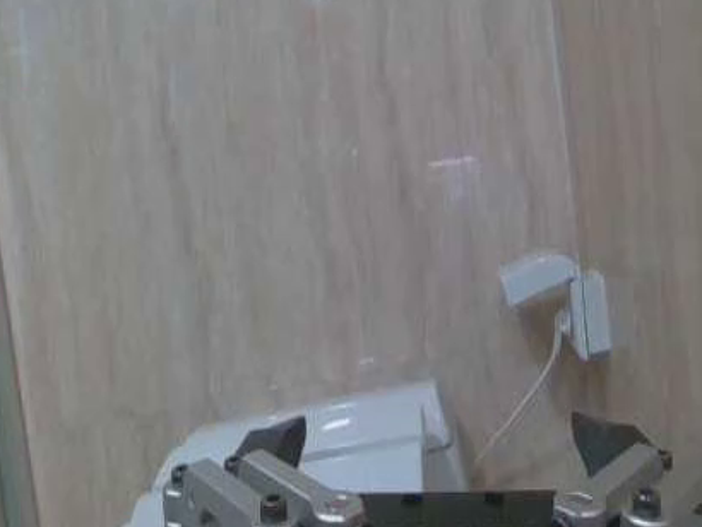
measured distance the surface at (533, 230) to the surface at (71, 221) (centimeters) ... 82
distant one of the surface at (79, 264), the surface at (550, 29) ... surface at (79, 264)
the surface at (533, 230) compared to the surface at (2, 171), nearer ... surface at (533, 230)
depth reading for the surface at (415, 91) (centimeters) ... 95
